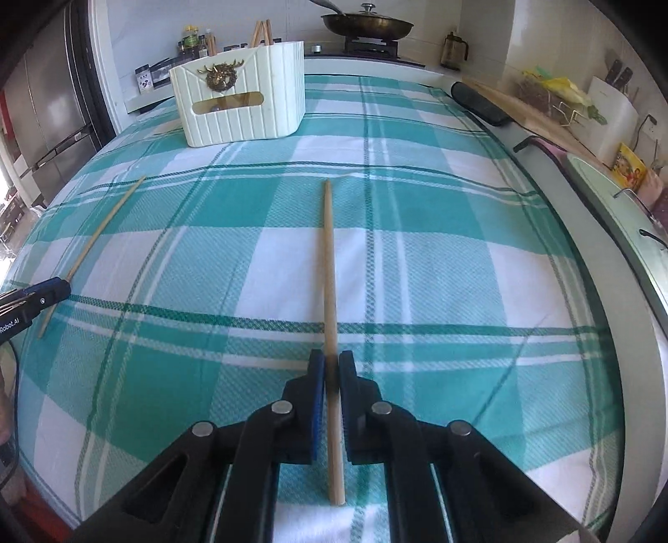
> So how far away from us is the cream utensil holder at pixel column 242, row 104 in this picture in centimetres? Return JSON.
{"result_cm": 22.8}
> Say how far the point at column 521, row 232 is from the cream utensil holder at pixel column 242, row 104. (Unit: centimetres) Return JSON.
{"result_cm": 32.6}
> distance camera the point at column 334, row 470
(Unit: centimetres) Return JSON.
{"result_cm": 9.4}
